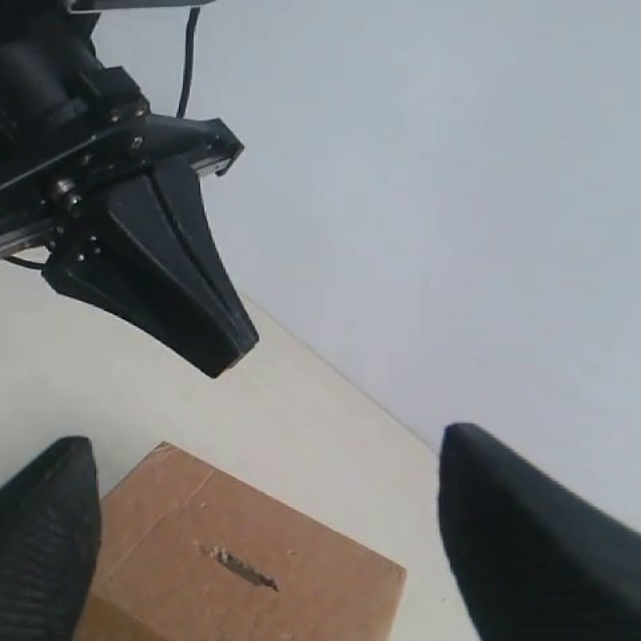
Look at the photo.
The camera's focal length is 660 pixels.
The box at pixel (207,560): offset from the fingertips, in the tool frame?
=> 30 millimeters left, then 228 millimeters down, then 231 millimeters forward.
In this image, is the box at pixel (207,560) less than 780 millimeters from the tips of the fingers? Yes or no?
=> Yes.
